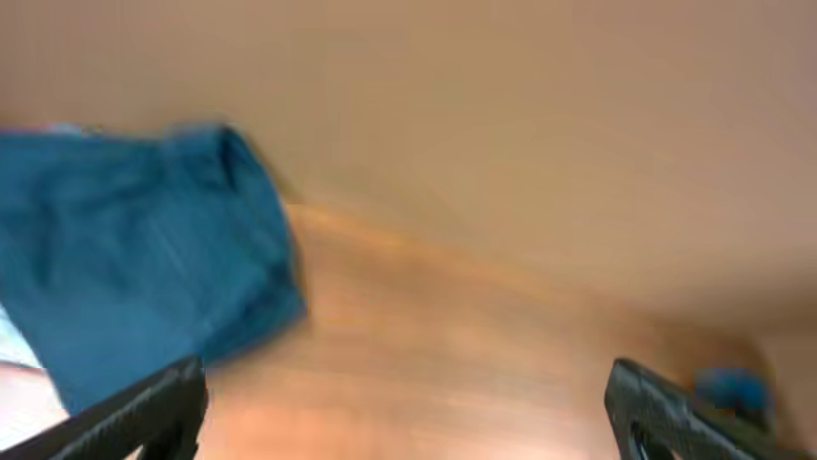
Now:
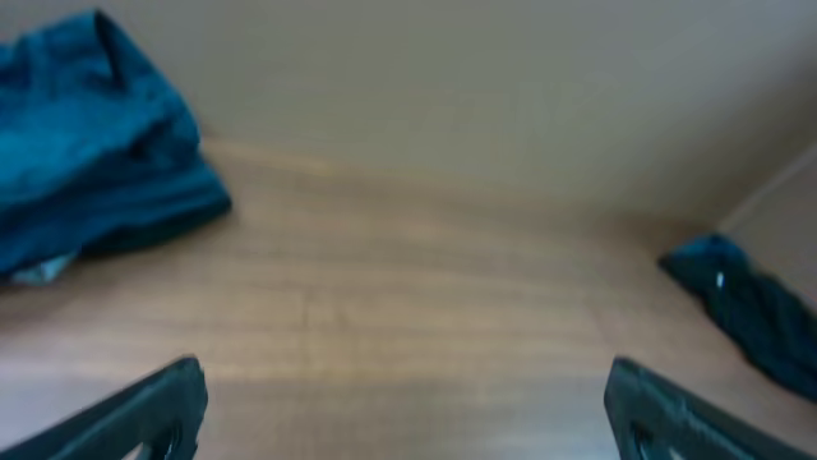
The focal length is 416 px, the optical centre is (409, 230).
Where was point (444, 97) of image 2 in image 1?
[525, 214]
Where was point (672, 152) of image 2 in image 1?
[742, 285]
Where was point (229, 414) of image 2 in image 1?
out of view
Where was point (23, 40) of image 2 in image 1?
[158, 147]
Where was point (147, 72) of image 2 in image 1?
[257, 173]
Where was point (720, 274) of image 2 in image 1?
hidden
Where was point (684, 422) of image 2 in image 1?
on the gripper
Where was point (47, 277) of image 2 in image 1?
hidden
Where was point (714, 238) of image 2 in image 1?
[750, 371]
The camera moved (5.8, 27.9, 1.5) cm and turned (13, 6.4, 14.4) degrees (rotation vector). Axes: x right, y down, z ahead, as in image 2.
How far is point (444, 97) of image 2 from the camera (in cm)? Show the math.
Match in image 1: (525, 214)
Lens distortion: small
With the camera's turn undone = (525, 214) rotated by (-13, -6.4, -14.4) degrees = (482, 285)
Disparity in y = 285 - 97 = 188 px
Pixels from centre = 285 - 230 = 55 px
Depth = (focal length × move down - pixels from centre × move ahead) / disparity = (416 × 27.9 - 55 × 1.5) / 188 = (11606.4 - 82.5) / 188 = 11523.9 / 188 = 61.3 cm
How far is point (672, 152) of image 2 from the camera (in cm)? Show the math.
Match in image 1: (742, 285)
Lens distortion: small
With the camera's turn undone = (742, 285) rotated by (-13, -6.4, -14.4) degrees = (695, 299)
Disparity in y = 299 - 152 = 147 px
Pixels from centre = 299 - 230 = 69 px
Depth = (focal length × move down - pixels from centre × move ahead) / disparity = (416 × 27.9 - 69 × 1.5) / 147 = (11606.4 - 103.5) / 147 = 11502.9 / 147 = 78.3 cm
